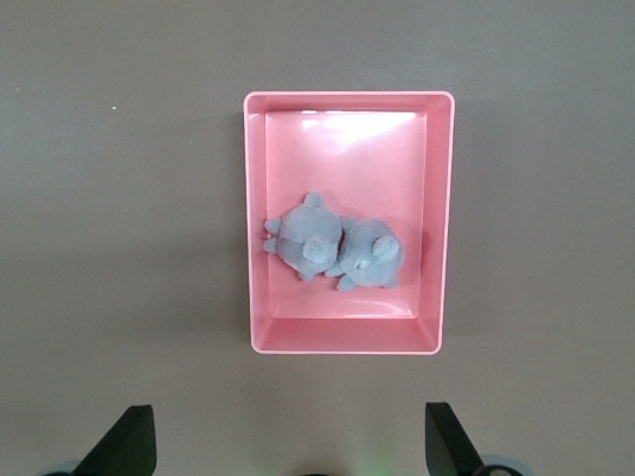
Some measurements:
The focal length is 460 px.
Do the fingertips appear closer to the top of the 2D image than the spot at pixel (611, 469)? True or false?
true
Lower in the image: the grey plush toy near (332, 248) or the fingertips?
the fingertips
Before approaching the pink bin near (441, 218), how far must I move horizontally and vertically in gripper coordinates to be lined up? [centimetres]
16.5 cm right, 4.5 cm up
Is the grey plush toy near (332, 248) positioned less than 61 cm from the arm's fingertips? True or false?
true
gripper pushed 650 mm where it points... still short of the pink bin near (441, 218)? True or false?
false
